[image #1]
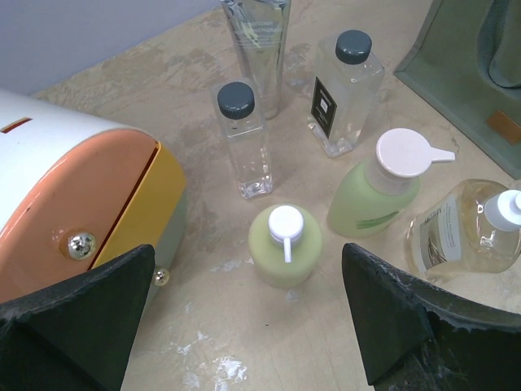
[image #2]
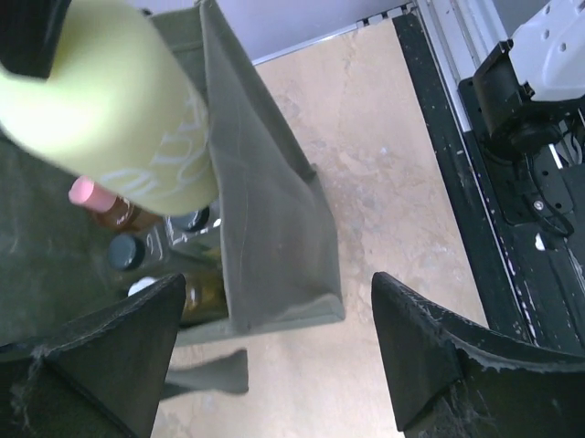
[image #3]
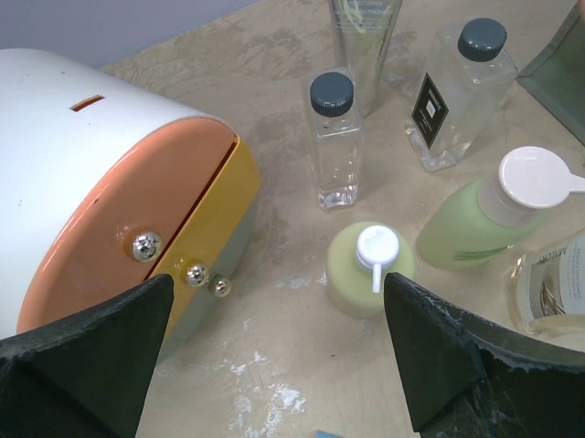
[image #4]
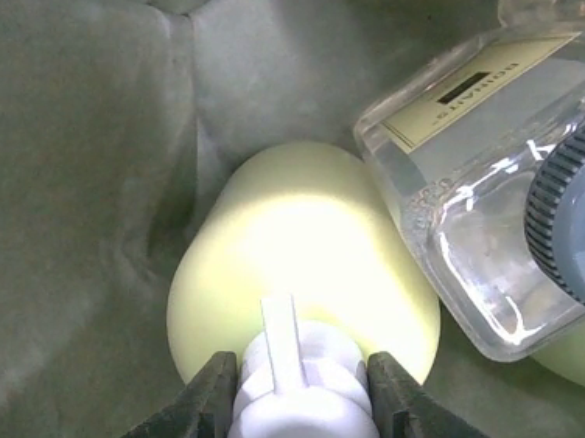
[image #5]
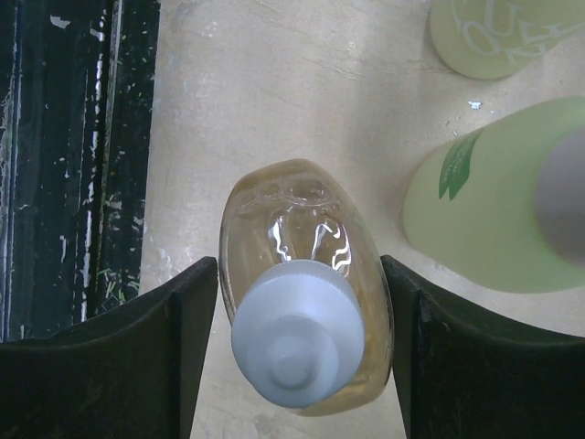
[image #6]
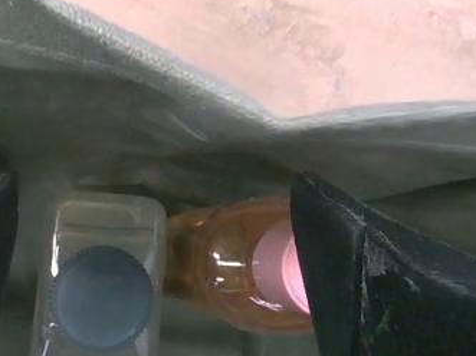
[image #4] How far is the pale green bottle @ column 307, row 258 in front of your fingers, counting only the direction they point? 0.027 meters
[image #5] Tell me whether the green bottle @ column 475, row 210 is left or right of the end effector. right
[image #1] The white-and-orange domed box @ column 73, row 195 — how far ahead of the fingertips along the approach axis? 0.067 meters
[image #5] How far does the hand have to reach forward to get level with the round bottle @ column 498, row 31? 0.106 meters
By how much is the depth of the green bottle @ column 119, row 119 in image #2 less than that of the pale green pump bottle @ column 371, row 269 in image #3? 0.112 meters
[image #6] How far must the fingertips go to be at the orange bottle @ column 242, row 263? 0.071 meters
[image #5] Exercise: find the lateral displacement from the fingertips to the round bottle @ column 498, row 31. right by 0.102 meters
